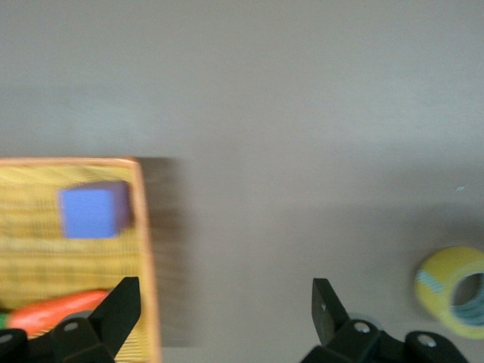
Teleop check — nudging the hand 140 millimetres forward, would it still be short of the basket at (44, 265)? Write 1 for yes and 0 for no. 1
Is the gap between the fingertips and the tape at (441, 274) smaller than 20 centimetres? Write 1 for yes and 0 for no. 0
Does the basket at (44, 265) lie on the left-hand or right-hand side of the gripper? left
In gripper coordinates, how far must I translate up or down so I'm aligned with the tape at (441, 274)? 72 millimetres down
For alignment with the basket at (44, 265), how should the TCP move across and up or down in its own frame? 285 millimetres to the left and 79 millimetres down
